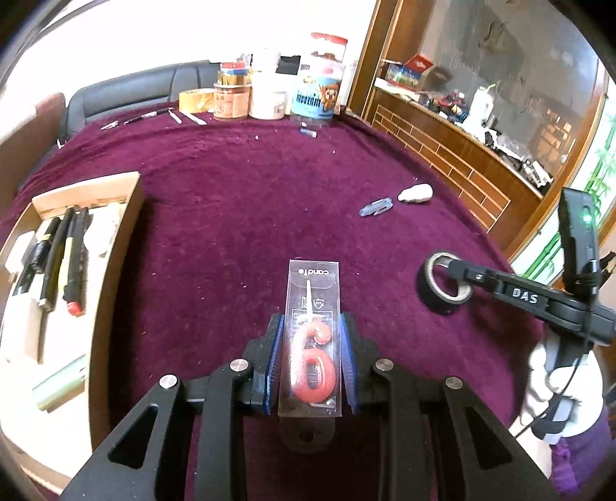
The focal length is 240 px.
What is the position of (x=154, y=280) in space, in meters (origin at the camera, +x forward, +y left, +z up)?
(0.166, 0.129, -0.017)

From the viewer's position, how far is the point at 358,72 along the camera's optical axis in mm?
1274

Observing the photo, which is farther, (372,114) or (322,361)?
(372,114)

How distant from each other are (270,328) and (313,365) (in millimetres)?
26

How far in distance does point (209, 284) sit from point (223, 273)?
1.6 centimetres

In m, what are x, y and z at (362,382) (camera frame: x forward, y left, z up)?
(0.072, -0.018, -0.042)

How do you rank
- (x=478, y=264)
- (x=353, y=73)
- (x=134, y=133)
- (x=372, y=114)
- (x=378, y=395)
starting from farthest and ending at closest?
1. (x=353, y=73)
2. (x=372, y=114)
3. (x=134, y=133)
4. (x=478, y=264)
5. (x=378, y=395)

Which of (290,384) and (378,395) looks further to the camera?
(290,384)

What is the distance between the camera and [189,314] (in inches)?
6.19

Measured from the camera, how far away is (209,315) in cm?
16.1

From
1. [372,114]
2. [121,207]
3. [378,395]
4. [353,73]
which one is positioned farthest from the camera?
[353,73]

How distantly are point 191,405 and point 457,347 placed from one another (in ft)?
0.731

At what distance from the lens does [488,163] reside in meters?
0.674

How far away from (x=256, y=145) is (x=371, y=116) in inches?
50.45

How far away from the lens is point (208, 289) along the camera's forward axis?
6.88 inches

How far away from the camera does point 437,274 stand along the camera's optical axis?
0.753 ft

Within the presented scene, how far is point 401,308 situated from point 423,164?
346mm

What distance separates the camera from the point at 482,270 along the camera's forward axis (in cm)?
17.0

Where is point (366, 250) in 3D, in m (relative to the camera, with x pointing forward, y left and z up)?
(0.242, -0.061, 0.011)

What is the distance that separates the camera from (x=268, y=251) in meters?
0.213

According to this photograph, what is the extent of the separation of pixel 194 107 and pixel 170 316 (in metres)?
0.537

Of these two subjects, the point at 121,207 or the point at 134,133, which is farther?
the point at 134,133

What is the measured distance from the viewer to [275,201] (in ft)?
0.865
